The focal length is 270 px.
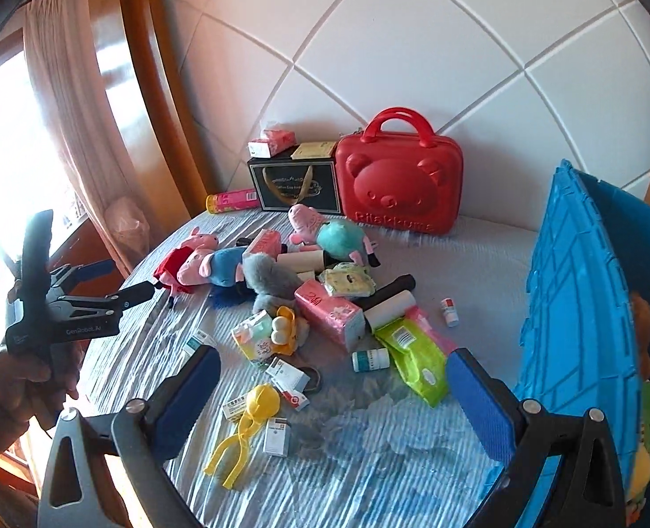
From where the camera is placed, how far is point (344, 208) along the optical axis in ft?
2.309

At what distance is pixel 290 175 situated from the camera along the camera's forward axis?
0.730 meters

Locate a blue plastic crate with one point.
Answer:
(584, 325)

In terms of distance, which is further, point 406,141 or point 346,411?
point 406,141

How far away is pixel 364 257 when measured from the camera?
1.850 feet

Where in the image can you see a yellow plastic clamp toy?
(252, 427)

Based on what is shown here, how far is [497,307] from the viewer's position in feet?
1.554

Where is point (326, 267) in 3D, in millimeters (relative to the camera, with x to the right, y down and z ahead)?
(4, 7, 588)

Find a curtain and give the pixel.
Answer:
(75, 117)

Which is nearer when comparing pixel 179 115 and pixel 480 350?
pixel 480 350

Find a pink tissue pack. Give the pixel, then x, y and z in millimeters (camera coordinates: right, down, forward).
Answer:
(331, 314), at (11, 79, 426)

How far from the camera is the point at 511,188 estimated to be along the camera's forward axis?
59.2 centimetres

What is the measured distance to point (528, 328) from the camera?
0.313 meters

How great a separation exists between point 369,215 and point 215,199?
53.7 cm

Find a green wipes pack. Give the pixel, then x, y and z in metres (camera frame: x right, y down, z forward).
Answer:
(413, 360), at (0.138, 0.150, 0.390)

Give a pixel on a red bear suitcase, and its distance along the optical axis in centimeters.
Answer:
(398, 179), 56.2 centimeters

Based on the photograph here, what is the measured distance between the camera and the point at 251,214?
87.1 centimetres

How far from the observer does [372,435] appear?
35.4cm

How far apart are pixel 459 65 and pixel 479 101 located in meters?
0.100

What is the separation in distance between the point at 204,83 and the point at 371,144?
0.674 meters

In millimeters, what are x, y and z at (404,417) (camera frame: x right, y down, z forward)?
(123, 239, 365)

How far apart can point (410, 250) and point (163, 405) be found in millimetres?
624

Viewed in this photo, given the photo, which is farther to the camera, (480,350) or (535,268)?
(480,350)
